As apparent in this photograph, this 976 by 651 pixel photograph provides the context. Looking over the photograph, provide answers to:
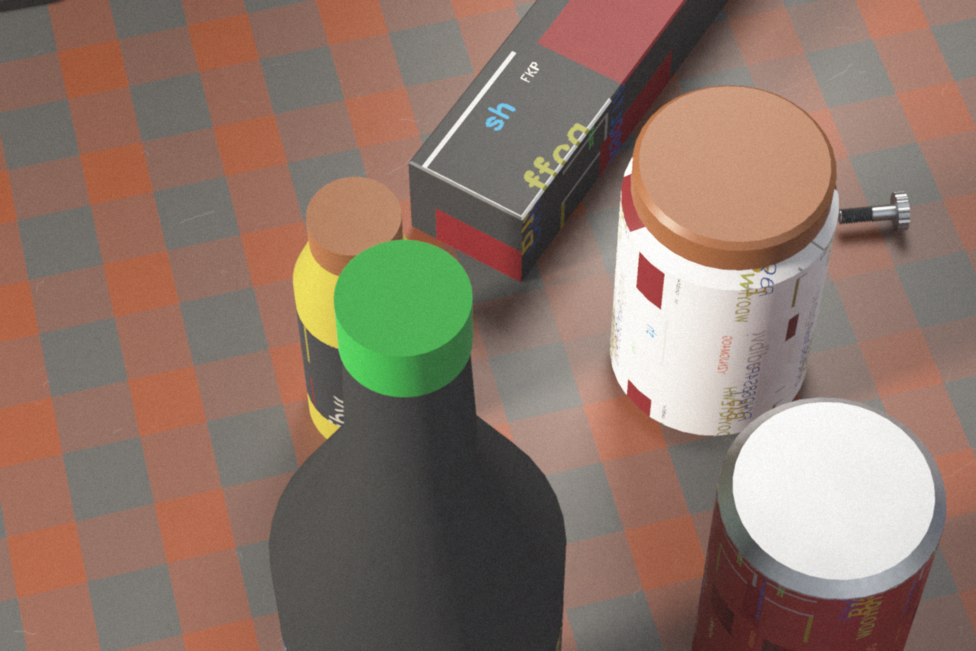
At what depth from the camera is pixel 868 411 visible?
721 millimetres

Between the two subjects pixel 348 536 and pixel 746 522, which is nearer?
pixel 348 536

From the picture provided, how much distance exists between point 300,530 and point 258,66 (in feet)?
1.222

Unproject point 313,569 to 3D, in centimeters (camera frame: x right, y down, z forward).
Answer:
(-4.3, 6.0, 60.3)

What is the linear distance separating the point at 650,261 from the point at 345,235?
9.7 cm

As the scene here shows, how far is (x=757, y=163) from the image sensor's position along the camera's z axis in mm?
774

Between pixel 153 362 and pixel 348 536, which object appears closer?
pixel 348 536

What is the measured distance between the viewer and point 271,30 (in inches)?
37.57

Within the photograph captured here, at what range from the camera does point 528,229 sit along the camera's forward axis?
868 mm

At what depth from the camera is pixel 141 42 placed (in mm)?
951

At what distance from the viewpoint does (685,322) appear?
0.794 meters

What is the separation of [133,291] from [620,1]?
0.683 ft

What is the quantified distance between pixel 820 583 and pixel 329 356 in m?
0.193

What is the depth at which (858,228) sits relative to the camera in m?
0.904

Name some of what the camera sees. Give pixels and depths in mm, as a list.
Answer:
- can [820, 532]: 700 mm

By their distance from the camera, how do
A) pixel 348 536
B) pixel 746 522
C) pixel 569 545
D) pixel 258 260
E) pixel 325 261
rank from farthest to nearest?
pixel 258 260
pixel 569 545
pixel 325 261
pixel 746 522
pixel 348 536

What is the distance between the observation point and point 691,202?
2.513 ft

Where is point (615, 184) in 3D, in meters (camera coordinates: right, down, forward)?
(0.047, -0.052, 0.915)
